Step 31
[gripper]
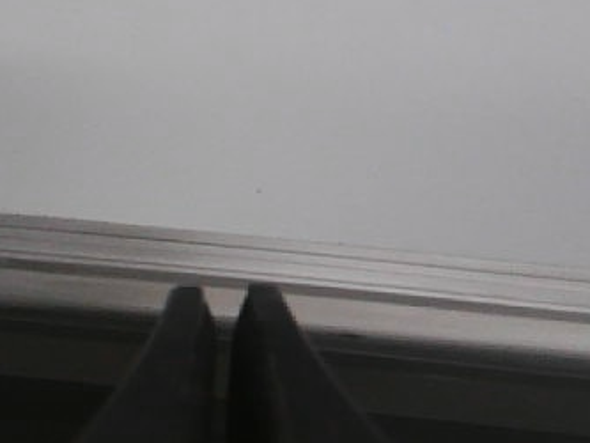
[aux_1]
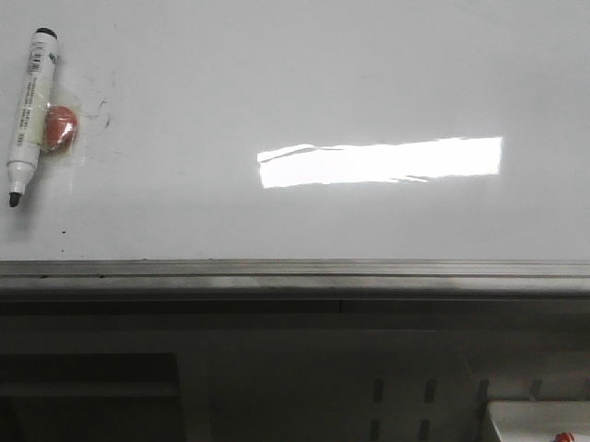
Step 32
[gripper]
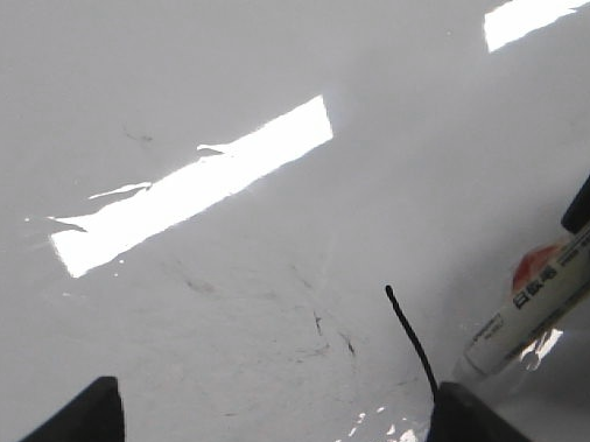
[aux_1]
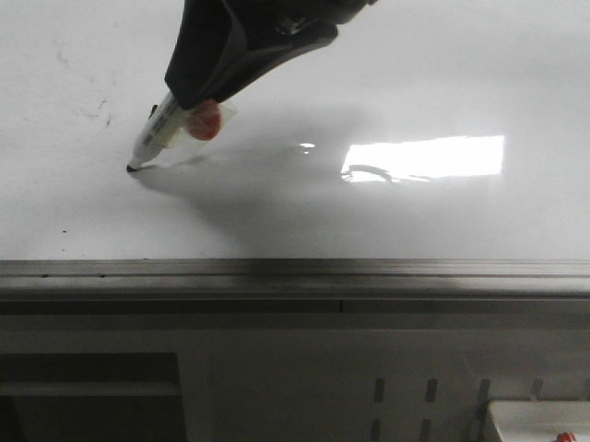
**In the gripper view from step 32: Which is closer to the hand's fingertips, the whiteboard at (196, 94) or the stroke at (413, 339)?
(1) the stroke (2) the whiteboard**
(1)

